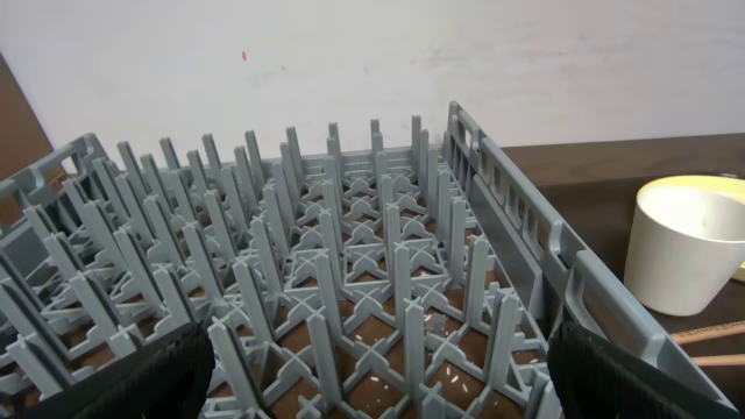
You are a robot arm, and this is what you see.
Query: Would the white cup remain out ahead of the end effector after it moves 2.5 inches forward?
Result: yes
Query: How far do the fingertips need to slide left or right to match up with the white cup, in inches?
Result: right: 8.6 inches
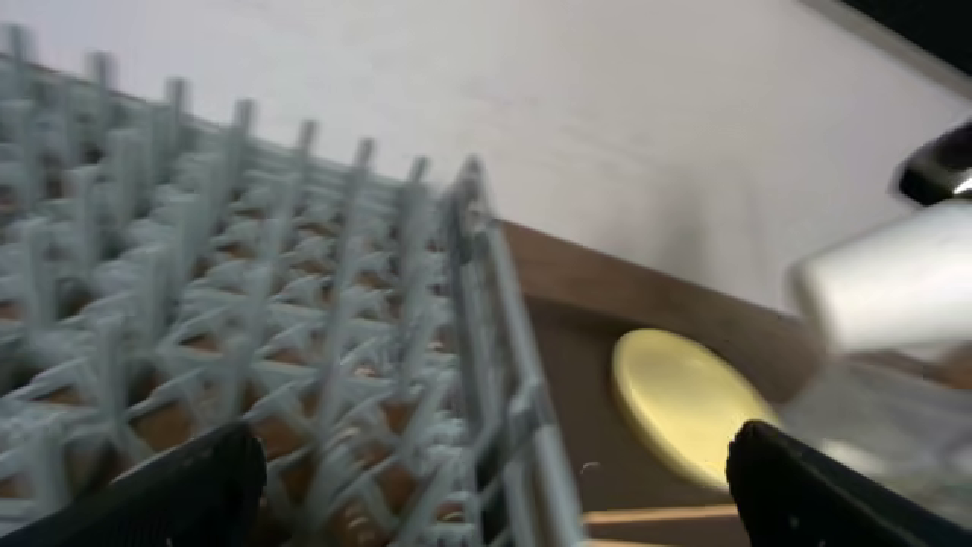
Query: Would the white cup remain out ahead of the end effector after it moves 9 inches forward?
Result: no
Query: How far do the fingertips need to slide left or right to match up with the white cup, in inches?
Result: right: 8.5 inches
